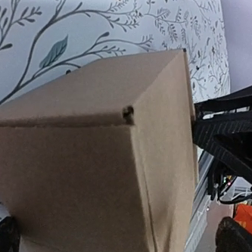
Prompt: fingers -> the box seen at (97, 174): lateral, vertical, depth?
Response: The fingertips need to go 0.6cm to the left, 3.9cm up and 0.7cm back.

